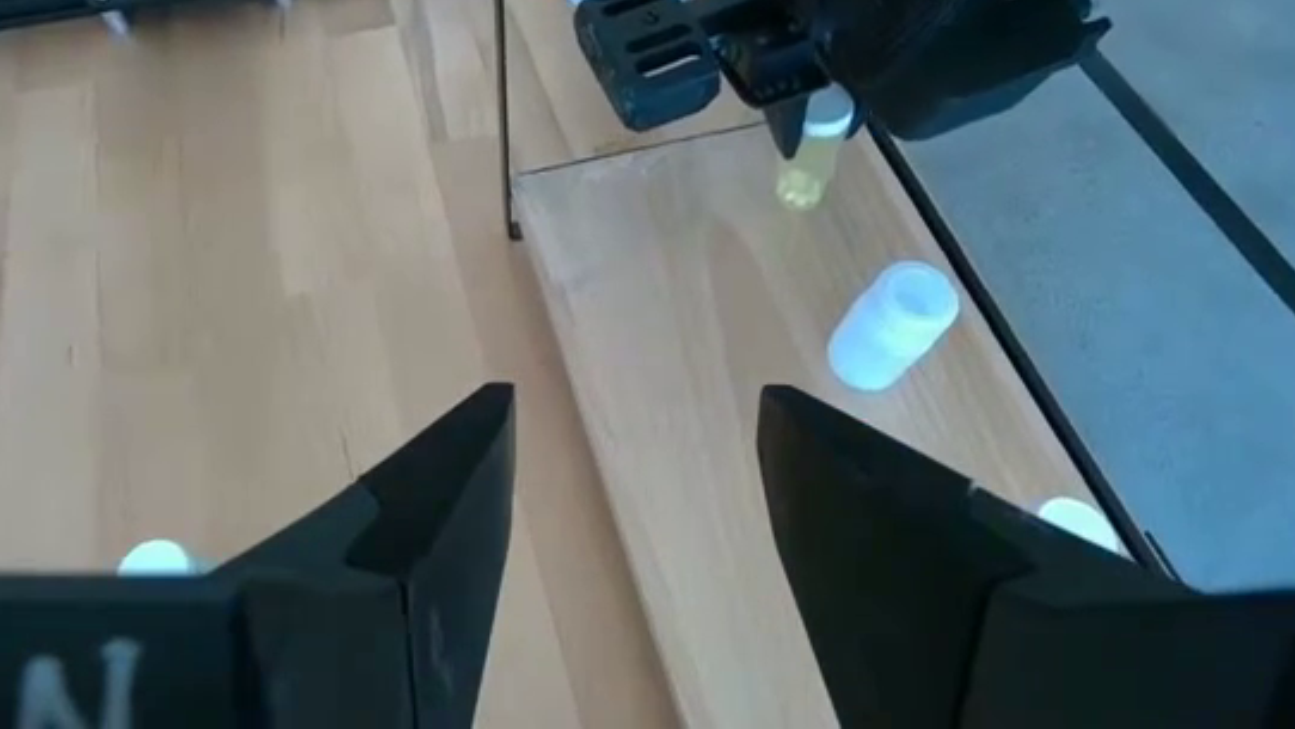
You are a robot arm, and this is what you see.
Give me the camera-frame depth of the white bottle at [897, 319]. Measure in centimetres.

30.1 centimetres

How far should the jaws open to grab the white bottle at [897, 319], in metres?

0.034 metres

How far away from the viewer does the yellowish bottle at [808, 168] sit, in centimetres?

35.2 centimetres

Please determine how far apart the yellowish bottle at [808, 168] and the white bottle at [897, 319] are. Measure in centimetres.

8.7 centimetres

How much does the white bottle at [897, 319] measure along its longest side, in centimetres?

6.4 centimetres

